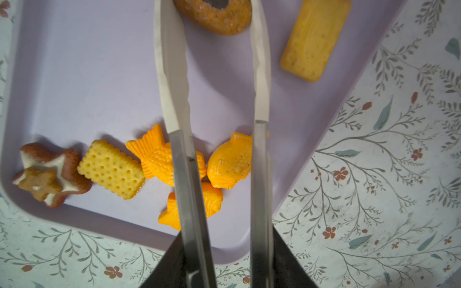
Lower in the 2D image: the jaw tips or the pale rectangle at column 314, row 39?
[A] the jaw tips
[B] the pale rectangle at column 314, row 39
[A] the jaw tips

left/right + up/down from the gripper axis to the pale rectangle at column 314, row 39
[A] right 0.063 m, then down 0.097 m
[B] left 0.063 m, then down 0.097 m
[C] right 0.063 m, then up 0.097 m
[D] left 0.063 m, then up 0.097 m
[C] right 0.063 m, then up 0.097 m

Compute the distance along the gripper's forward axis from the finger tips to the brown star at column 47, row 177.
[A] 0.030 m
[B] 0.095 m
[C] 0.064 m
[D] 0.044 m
[A] 0.030 m

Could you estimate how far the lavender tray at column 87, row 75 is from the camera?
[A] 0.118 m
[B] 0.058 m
[A] 0.118 m

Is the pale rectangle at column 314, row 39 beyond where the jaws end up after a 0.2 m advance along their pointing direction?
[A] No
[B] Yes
[A] No

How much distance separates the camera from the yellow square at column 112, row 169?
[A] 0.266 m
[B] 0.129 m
[B] 0.129 m

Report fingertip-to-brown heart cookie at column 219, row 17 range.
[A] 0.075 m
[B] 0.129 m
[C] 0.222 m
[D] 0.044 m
[B] 0.129 m

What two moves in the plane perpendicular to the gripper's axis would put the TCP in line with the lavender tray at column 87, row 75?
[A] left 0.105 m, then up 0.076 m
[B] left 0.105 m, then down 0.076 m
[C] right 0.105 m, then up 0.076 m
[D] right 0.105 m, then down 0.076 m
[A] left 0.105 m, then up 0.076 m

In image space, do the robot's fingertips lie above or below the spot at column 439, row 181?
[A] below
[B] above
[A] below

